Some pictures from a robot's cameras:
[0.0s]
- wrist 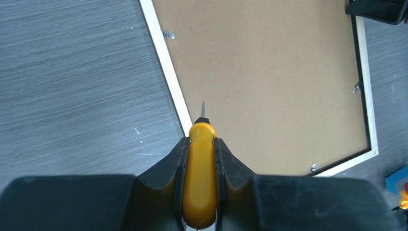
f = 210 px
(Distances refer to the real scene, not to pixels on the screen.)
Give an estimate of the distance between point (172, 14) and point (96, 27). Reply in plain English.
10.3 centimeters
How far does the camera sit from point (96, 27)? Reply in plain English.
Estimated at 27.3 centimeters.
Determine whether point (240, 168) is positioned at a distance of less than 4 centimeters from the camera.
No
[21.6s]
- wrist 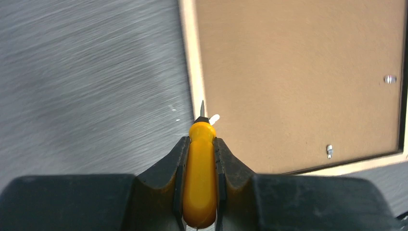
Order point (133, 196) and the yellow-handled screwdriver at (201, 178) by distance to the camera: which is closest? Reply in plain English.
That's point (133, 196).
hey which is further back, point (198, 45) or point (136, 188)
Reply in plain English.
Point (198, 45).
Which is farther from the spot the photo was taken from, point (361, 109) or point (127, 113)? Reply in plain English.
Point (361, 109) is more distant.
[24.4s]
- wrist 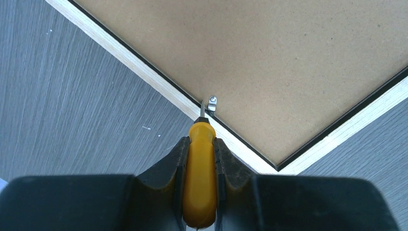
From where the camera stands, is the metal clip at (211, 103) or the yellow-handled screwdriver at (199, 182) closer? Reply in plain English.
The yellow-handled screwdriver sits closer.
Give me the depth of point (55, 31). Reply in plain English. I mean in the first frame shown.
26.4 centimeters or so.
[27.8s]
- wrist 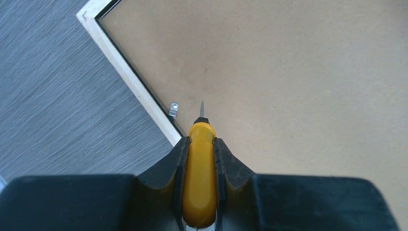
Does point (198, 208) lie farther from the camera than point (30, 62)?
No
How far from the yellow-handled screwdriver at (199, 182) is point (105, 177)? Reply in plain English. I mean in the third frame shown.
It's about 6.6 centimeters.
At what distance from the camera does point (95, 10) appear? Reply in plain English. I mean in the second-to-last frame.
19.5 centimeters.
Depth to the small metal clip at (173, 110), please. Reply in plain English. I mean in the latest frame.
Somewhere near 23.7 centimeters.
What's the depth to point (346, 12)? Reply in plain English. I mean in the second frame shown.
It's 28.3 centimeters away.
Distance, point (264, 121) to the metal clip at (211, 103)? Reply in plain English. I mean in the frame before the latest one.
I get 5.6 centimeters.
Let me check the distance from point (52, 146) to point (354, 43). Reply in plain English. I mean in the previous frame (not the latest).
37.2 centimeters
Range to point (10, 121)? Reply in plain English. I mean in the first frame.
Roughly 27.0 centimeters.
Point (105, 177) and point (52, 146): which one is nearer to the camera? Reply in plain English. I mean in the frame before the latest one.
Point (105, 177) sits closer.
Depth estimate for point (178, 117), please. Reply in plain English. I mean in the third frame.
Somewhere near 23.4 centimeters.
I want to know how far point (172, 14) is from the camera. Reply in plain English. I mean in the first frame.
Approximately 28.4 centimeters.
